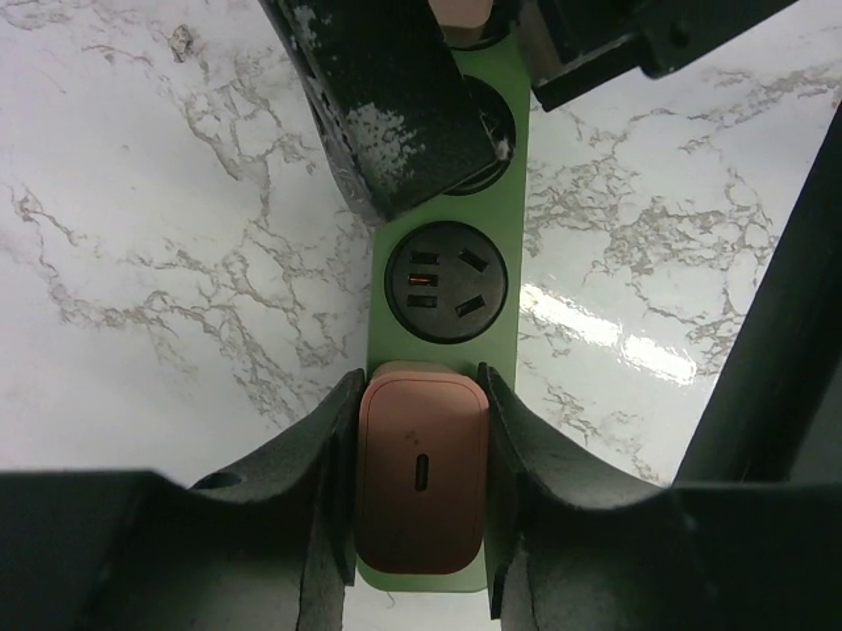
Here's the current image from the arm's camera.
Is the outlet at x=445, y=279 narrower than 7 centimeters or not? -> Yes
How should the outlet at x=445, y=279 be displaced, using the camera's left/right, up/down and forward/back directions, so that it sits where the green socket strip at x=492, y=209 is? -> 1.4 centimeters right, 2.1 centimeters up and 0.3 centimeters forward
